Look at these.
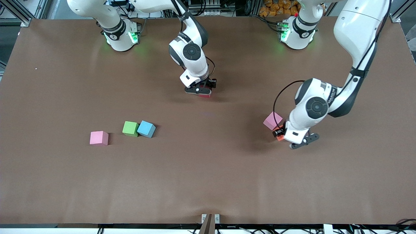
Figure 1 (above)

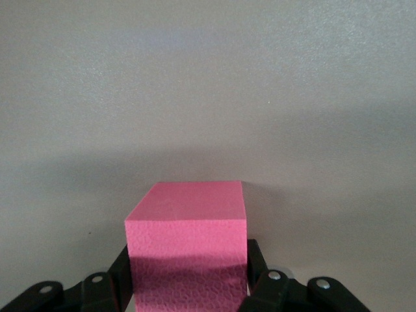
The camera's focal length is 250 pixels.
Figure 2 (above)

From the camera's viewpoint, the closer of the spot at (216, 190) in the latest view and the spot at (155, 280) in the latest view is the spot at (155, 280) in the latest view.
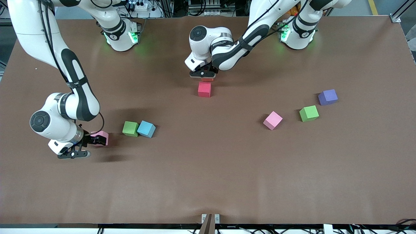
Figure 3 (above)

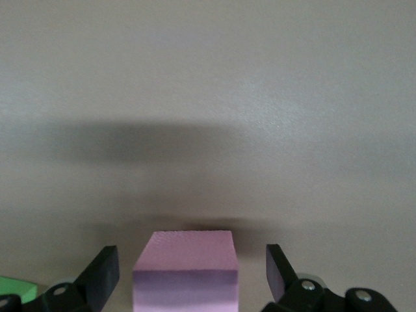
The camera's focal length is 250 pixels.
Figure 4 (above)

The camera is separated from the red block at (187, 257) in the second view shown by 12.6 centimeters.
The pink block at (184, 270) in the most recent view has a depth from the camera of 13.4 centimeters.
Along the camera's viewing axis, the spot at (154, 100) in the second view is 16.5 centimeters out.
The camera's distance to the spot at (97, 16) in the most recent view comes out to 17.6 centimeters.
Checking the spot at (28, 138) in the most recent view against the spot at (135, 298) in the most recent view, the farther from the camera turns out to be the spot at (28, 138) in the most recent view.
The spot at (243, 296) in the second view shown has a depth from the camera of 12.8 centimeters.
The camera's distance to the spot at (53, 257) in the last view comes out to 19.7 centimeters.
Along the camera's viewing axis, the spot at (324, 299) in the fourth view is 9.8 centimeters out.
